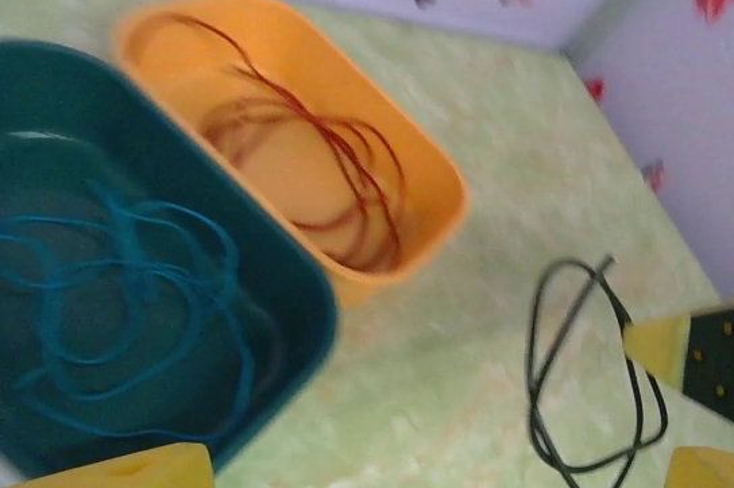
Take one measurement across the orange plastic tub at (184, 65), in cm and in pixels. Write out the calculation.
Real size ~ 24.5 cm
Edge pixels: (179, 0), (425, 262)
Size in pixels = sqrt((425 - 179)**2 + (262 - 0)**2) = 359 px
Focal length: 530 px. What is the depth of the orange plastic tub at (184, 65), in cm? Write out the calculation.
Distance = focal length * real size / size in pixels = 530 * 24.5 / 359 = 36.2 cm
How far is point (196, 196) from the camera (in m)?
0.32
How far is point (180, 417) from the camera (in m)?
0.29
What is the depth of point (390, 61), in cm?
56.5
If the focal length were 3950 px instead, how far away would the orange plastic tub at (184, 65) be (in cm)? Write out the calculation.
Distance = focal length * real size / size in pixels = 3950 * 24.5 / 359 = 269.6 cm
